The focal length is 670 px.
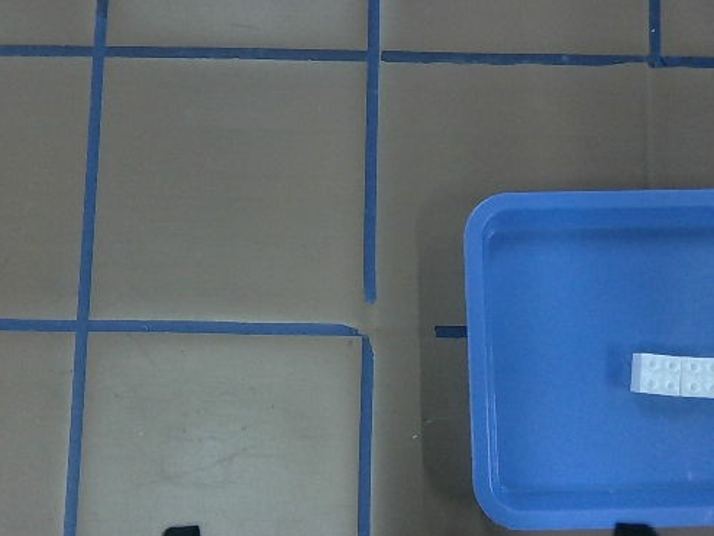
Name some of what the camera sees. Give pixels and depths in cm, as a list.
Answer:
- tray (543, 435): 54.7 cm

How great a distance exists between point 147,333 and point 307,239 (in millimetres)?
157

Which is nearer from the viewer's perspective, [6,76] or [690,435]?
[690,435]

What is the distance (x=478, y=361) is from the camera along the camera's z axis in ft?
1.73

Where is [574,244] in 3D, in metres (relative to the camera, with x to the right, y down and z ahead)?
(0.183, -0.020, 0.566)

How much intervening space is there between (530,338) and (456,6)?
0.30 meters

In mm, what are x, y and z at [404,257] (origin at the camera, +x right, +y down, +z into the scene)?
(41, -9, 571)

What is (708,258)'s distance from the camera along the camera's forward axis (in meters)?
0.56

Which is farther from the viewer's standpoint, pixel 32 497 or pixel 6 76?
pixel 6 76

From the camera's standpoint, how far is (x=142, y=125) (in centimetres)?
59.0

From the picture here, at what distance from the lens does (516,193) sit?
21.33 inches

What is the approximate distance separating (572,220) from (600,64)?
145 mm

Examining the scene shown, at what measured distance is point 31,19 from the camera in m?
0.60

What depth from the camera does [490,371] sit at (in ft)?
1.81

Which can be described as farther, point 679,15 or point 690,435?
point 679,15

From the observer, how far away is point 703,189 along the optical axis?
0.57 meters

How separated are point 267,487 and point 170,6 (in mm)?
427

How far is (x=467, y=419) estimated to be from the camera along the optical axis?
553 mm
